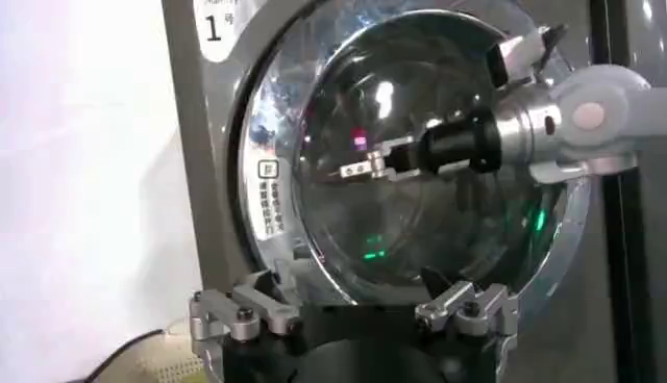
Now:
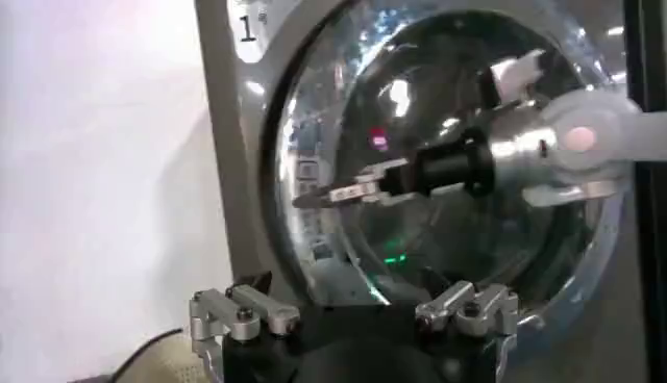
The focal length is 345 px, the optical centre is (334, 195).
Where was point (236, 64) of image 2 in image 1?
[202, 64]
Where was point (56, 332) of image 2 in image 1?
[38, 337]
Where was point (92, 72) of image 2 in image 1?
[72, 72]
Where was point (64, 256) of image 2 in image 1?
[45, 259]
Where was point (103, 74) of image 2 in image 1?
[84, 75]
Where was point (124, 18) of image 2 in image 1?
[104, 18]
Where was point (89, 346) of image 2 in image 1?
[71, 350]
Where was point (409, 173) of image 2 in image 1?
moved
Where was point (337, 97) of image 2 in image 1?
[305, 93]
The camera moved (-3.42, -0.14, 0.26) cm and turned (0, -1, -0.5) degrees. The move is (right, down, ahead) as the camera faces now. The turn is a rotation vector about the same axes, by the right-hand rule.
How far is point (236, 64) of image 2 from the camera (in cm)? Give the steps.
Match in image 1: (202, 64)
Lens distortion: small
Corrected for the turn = (202, 64) rotated by (0, 1, 0.5) degrees = (210, 64)
Parallax in x = 210 - 236 = -26 px
Pixels from centre = 210 - 334 = -124 px
Depth = (focal length × move right - pixels from centre × move ahead) / parallax = (345 × (-3.42) - (-124) × 0.26) / (-26) = (-1179.9 - (-32.24)) / (-26) = -1147.66 / (-26) = 44.1 cm
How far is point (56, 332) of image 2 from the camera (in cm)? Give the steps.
Match in image 1: (38, 337)
Lens distortion: small
Corrected for the turn = (38, 337) rotated by (0, 1, 0.5) degrees = (47, 332)
Parallax in x = 47 - 56 = -9 px, too small to triangulate
Depth ≈ 127.9 cm
